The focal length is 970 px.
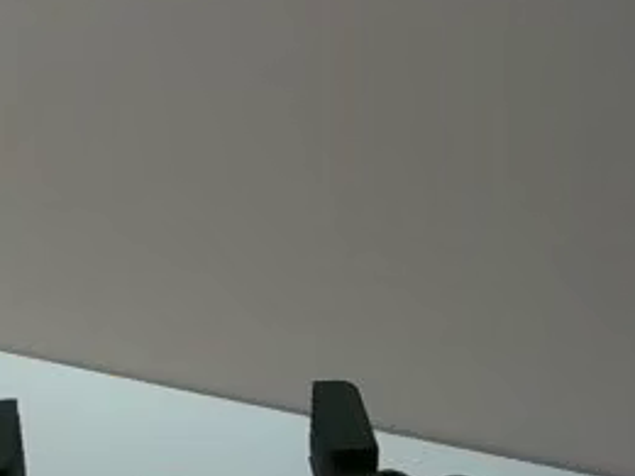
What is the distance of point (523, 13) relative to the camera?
0.45m

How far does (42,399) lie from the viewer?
2.042 ft

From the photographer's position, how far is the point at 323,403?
0.529 feet

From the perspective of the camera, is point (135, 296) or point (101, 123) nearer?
point (101, 123)

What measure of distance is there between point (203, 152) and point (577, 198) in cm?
20.1

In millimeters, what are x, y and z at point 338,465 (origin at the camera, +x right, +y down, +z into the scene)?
(3, 34, 151)

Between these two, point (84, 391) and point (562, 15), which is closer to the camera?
point (562, 15)

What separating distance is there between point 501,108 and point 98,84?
9.22 inches

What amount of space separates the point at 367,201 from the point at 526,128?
93mm

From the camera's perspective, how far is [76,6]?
540 millimetres

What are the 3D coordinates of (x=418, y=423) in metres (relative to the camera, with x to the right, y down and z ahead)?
(0.054, 0.103, 0.567)

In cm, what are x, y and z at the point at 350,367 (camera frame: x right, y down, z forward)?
(1.7, 7.3, 57.0)

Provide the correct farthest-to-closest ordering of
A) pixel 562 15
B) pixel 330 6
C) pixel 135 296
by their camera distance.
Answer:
pixel 135 296
pixel 330 6
pixel 562 15

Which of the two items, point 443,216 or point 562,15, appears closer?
point 562,15

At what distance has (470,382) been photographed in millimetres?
542

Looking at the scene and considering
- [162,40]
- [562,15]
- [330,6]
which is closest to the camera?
[562,15]

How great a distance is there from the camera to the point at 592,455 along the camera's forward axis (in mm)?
530

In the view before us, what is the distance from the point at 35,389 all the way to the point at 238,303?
0.16m

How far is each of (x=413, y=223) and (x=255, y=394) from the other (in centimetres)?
16.4

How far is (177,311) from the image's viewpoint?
608 millimetres

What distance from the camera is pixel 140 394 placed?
2.051 ft

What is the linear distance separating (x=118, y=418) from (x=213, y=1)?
26.6cm

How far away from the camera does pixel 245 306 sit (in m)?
0.58
